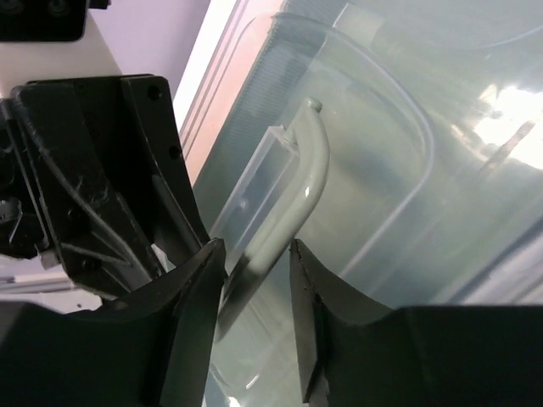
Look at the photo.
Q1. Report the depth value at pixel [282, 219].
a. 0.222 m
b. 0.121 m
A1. b

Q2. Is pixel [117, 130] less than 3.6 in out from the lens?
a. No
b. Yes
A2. a

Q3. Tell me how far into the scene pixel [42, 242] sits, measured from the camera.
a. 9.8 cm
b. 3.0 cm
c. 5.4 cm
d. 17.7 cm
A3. d

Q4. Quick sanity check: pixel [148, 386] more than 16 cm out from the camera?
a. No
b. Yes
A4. a

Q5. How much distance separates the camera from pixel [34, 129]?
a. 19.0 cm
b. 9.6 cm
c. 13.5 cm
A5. c

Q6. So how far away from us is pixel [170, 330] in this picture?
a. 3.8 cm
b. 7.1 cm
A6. b

